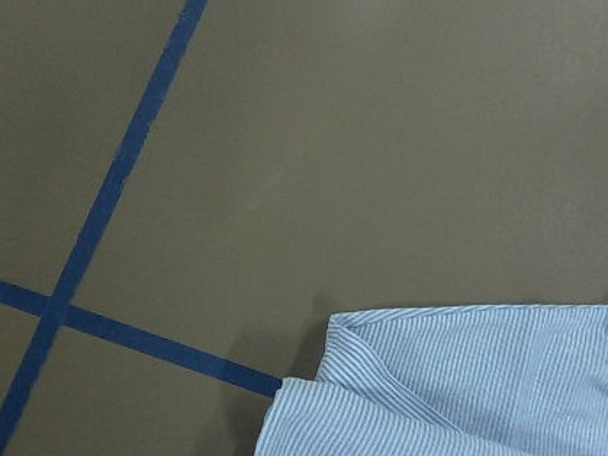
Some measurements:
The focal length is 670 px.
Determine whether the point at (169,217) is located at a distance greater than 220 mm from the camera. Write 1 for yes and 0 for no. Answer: 1
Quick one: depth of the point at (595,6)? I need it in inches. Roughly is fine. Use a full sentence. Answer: Seen from the camera, the point at (595,6) lies at a depth of 15 in.
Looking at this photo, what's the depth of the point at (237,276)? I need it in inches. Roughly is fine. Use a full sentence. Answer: From where the picture was taken, the point at (237,276) is about 13 in away.
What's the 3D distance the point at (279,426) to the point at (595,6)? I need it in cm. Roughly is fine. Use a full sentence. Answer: The point at (279,426) and the point at (595,6) sit about 30 cm from each other.
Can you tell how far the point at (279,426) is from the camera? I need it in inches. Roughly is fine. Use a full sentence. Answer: The point at (279,426) lies at roughly 12 in from the camera.
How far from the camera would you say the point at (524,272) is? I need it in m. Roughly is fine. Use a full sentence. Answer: Looking through the camera, the point at (524,272) is about 0.36 m away.
